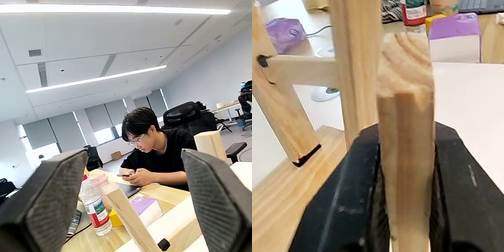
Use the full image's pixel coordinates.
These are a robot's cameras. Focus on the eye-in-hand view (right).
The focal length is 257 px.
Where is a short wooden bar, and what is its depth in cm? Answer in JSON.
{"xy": [405, 161], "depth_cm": 6.6}
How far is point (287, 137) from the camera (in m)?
0.289
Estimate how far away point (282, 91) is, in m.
0.277
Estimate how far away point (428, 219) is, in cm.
7.6
